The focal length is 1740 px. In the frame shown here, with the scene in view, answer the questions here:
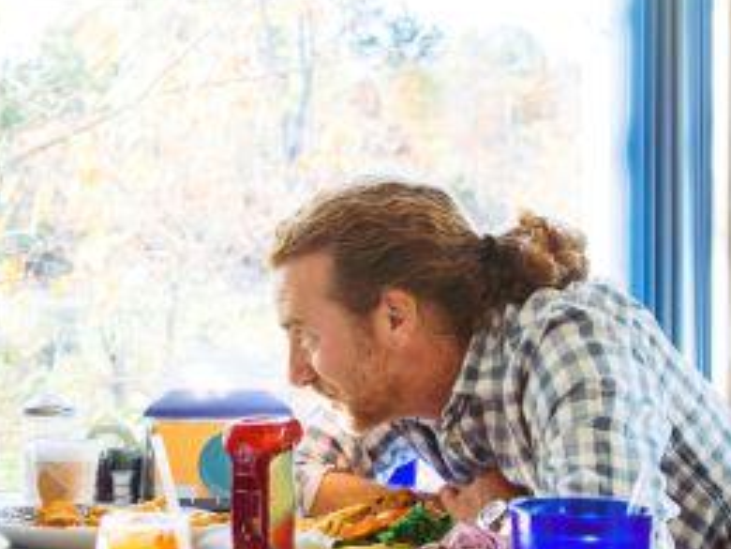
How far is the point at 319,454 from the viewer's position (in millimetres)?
2667

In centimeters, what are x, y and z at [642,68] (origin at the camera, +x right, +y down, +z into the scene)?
(58, -43, 369)

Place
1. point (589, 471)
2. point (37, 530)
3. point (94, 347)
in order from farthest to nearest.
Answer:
point (94, 347) > point (37, 530) > point (589, 471)

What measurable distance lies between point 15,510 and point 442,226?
741 mm

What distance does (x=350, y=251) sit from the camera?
2.31m

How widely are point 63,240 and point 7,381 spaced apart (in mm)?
329

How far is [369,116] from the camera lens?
3.78 meters

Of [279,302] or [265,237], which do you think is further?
[265,237]

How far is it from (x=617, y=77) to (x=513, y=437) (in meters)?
1.63

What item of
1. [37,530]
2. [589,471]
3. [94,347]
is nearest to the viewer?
[589,471]

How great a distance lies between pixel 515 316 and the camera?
2240 millimetres

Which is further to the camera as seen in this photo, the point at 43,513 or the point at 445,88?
the point at 445,88

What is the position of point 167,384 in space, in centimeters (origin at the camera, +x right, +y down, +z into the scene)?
(-43, 24, 375)

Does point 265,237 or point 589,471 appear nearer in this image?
point 589,471

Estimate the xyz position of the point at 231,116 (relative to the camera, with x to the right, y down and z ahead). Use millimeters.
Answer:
(-290, -343, 3768)

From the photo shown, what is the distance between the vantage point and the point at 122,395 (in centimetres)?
373

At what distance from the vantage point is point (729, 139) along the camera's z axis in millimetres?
3264

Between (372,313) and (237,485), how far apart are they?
1.53 ft

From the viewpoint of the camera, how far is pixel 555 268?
2.28m

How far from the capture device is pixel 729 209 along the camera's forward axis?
3.24 meters

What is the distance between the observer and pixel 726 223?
3263 millimetres

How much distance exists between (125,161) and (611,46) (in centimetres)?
107

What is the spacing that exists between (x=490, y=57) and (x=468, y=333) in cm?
159
